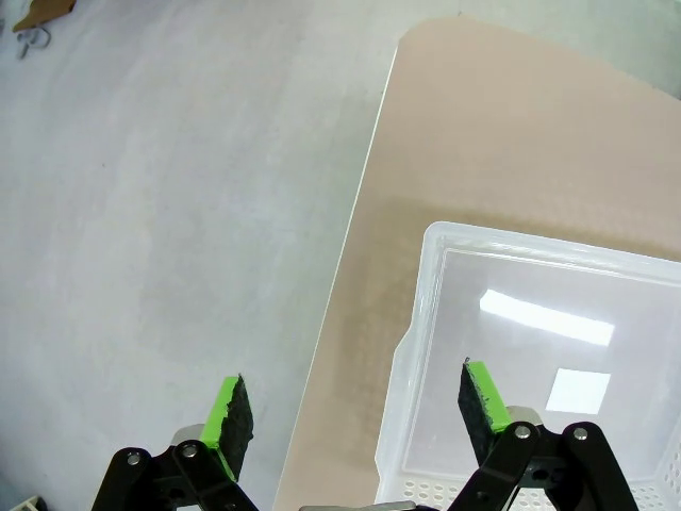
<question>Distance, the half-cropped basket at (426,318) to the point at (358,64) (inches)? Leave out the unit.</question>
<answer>44.8</answer>
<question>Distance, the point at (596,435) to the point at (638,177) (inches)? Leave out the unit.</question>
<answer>9.2</answer>
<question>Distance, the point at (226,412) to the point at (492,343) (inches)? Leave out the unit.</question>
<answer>8.1</answer>
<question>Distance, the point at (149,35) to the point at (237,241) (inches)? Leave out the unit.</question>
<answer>39.7</answer>
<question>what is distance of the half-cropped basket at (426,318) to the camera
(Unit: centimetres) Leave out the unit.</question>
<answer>19.9</answer>
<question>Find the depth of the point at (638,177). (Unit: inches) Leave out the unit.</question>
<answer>8.7</answer>
